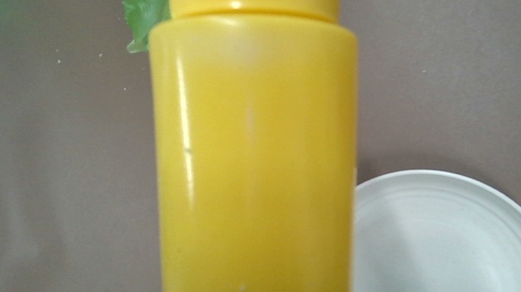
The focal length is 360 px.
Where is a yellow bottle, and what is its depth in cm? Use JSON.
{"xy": [253, 59], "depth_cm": 7.0}
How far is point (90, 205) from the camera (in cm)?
44.8
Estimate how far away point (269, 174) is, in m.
0.07
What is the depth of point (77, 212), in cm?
45.6
